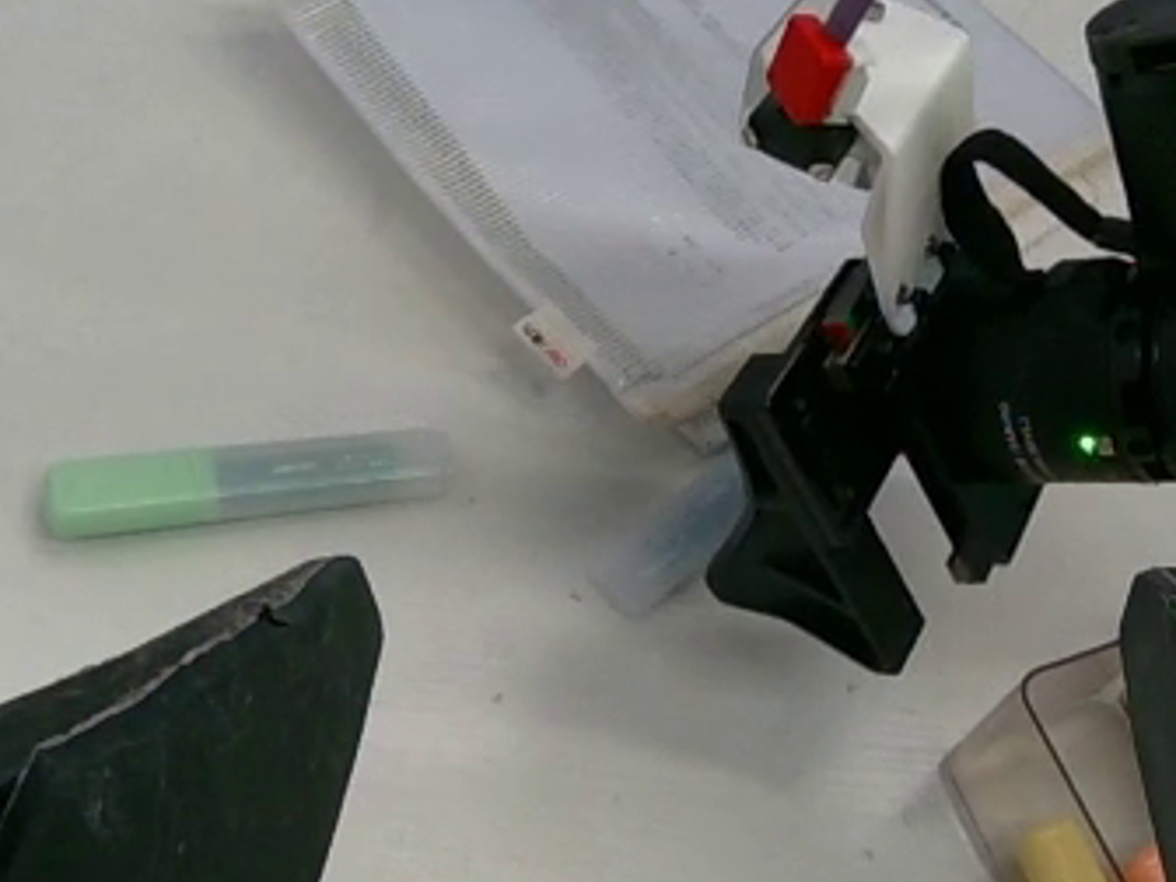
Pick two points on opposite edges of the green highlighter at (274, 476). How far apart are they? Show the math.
Physical size ≈ 11.7 cm
Edge pixels: (41, 504), (444, 457)
Apparent size = √((444 - 41)² + (504 - 457)²) = 406 px
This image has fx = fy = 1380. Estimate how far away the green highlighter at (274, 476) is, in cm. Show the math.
Depth = focal length · physical size / apparent size = 1380 · 11.7 / 406 = 39.8 cm
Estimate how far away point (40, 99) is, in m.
0.483
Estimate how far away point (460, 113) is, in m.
0.504
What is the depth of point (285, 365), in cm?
45.4
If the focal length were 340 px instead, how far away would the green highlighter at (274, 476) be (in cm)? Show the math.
Depth = focal length · physical size / apparent size = 340 · 11.7 / 406 = 9.8 cm
